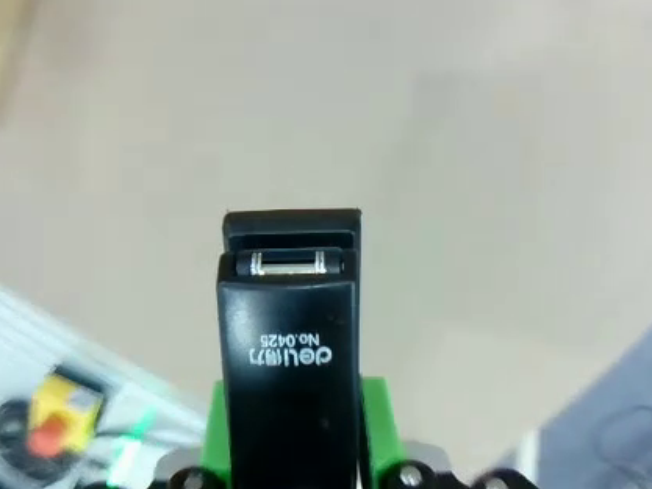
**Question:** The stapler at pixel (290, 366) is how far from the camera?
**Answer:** 104 mm.

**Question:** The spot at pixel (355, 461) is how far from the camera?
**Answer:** 108 mm.

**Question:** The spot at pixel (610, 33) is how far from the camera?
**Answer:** 272 mm.

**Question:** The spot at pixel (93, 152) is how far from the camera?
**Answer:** 348 mm.

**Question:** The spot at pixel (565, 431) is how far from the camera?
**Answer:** 1534 mm.

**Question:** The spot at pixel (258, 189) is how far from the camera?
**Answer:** 348 mm.

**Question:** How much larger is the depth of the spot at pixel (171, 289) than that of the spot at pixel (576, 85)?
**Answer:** 105 mm.

